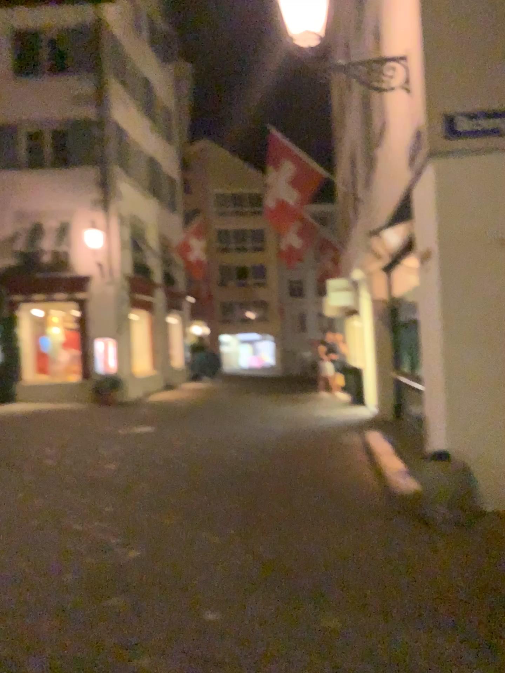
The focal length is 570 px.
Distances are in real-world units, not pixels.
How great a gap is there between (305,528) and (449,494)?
1.20 m

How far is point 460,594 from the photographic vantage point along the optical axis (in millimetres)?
3301

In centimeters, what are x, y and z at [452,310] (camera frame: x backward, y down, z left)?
(-475, -16, -168)

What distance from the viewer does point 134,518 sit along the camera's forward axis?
15.7ft

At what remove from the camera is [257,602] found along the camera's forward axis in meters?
3.27

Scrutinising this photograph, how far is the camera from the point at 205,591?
11.2ft

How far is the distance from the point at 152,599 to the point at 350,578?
3.95ft

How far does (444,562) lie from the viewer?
3703 millimetres

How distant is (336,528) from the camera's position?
4.36 m

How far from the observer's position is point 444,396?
188 inches

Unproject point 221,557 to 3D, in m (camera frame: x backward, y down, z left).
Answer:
(-3.92, 1.57, 0.21)

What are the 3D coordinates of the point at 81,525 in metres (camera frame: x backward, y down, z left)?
(-4.62, 1.59, 1.38)

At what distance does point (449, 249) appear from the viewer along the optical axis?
4836mm

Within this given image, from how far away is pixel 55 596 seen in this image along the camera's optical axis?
341cm
